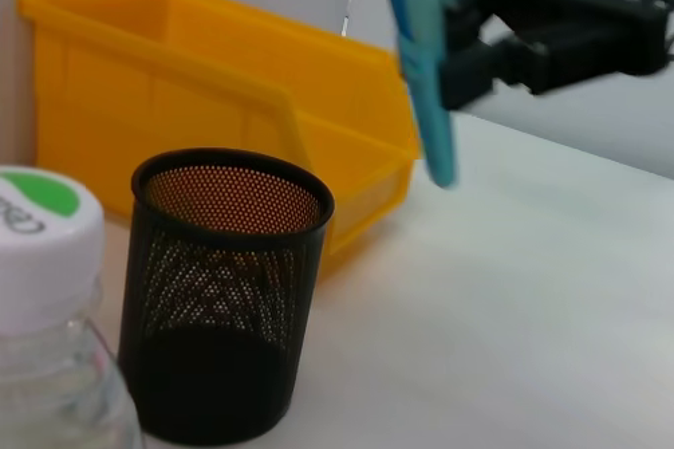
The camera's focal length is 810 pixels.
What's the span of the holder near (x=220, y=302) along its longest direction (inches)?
Around 5.1 in.
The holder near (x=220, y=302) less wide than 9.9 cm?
Yes.
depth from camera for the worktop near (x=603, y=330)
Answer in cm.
Around 51.7 cm.
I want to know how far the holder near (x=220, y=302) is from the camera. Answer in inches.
Around 12.8 in.
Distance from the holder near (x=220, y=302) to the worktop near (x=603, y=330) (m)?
Around 0.278 m.
